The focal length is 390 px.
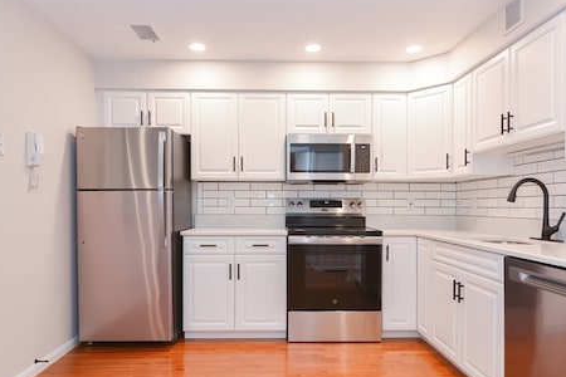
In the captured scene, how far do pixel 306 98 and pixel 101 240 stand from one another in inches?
83.4

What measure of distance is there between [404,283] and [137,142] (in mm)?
2426

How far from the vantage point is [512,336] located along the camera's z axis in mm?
1914

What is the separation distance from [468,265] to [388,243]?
0.87 meters

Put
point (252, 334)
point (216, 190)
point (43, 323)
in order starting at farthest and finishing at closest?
point (216, 190) > point (252, 334) > point (43, 323)

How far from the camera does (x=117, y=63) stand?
348 centimetres

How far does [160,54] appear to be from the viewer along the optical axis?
338 cm

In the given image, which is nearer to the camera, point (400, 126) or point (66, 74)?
point (66, 74)

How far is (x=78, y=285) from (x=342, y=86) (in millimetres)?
2797

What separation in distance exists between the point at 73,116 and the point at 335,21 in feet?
7.08

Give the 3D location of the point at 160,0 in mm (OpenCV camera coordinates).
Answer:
(-776, -1182, 2494)

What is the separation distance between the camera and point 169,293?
295cm

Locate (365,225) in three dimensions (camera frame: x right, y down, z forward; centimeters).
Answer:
(80, 37, 373)

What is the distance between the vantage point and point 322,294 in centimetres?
311

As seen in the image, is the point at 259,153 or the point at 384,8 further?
the point at 259,153

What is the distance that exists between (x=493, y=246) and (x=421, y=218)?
5.53 ft

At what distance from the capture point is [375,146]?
11.7 feet

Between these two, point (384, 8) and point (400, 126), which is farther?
point (400, 126)

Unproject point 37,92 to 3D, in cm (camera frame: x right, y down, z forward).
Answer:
(-167, -65, 263)

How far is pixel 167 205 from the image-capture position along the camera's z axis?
2.98 meters

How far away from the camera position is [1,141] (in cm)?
226

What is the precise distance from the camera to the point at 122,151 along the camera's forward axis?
9.78 feet

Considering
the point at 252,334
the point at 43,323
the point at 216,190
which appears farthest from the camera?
the point at 216,190
